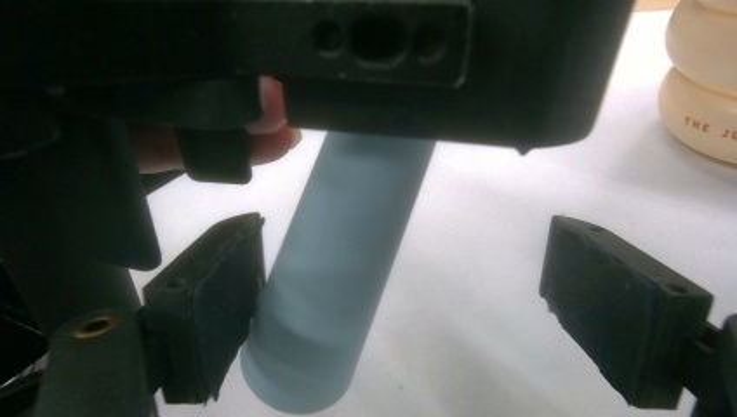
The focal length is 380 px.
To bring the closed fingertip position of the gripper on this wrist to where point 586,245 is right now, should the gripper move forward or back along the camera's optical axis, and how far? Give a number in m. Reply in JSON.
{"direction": "back", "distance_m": 0.026}

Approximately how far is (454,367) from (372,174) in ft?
0.39

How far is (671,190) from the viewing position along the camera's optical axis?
17.4cm

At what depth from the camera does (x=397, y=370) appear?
0.15 metres

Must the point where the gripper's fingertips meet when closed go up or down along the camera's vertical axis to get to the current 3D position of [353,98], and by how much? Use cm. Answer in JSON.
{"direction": "up", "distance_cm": 1.8}

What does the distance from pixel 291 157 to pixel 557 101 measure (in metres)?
0.31

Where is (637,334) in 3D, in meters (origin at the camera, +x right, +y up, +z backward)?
(0.052, -0.024, -0.072)

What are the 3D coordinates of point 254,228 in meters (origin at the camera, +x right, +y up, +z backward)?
(-0.026, -0.005, -0.088)

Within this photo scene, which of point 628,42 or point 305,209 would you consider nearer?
point 305,209

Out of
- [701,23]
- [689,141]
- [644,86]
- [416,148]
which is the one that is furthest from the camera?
[644,86]

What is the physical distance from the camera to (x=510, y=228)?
0.19 meters

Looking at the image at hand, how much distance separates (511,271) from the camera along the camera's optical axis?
17.1 cm

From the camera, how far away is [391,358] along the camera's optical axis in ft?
0.52

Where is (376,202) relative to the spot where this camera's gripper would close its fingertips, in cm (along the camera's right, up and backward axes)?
(-0.8, 0.7, 5.4)

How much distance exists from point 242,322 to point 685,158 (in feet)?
0.71

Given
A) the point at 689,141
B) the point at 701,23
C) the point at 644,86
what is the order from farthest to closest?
1. the point at 644,86
2. the point at 689,141
3. the point at 701,23

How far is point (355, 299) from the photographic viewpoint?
0.249 feet

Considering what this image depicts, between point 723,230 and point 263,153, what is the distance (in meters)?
0.18

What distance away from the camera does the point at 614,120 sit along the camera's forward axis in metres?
0.23

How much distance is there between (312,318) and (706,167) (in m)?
0.20

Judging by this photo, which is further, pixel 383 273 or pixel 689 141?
pixel 689 141

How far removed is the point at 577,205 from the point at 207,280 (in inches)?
7.03

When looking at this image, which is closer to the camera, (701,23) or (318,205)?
(318,205)

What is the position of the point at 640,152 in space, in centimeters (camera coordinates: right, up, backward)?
(14.4, 3.0, -19.9)

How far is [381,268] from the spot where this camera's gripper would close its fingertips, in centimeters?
4.3

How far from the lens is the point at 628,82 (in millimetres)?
250

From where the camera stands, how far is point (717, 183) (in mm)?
169
